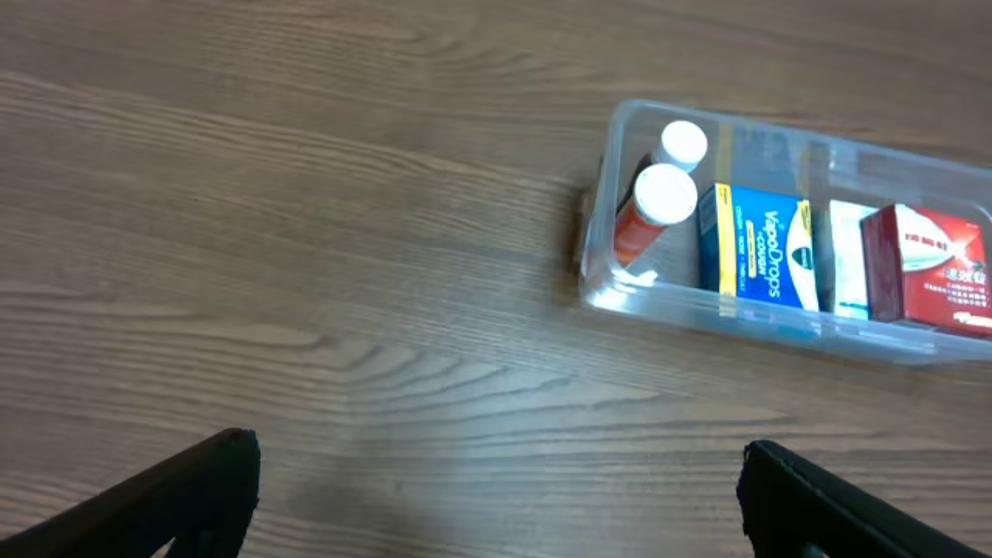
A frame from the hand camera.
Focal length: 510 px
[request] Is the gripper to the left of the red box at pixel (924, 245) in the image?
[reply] yes
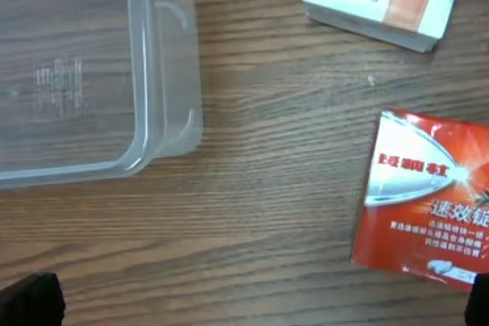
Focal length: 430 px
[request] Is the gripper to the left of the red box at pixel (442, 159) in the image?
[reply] yes
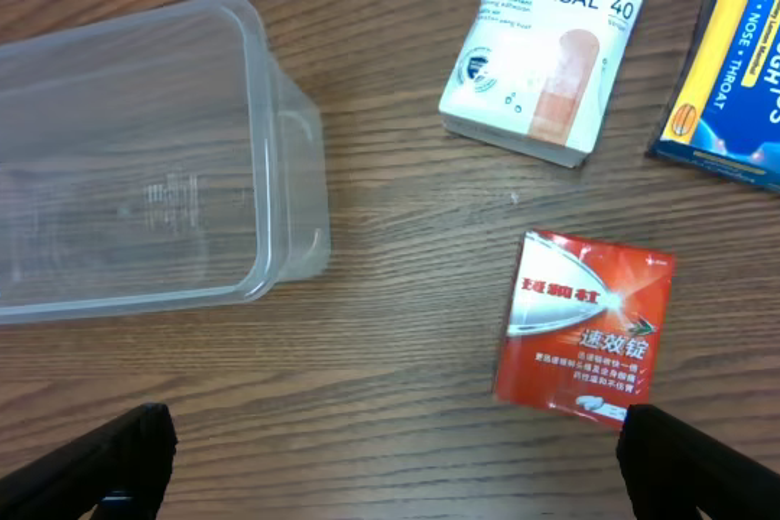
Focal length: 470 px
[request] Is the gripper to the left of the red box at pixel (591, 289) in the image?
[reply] yes
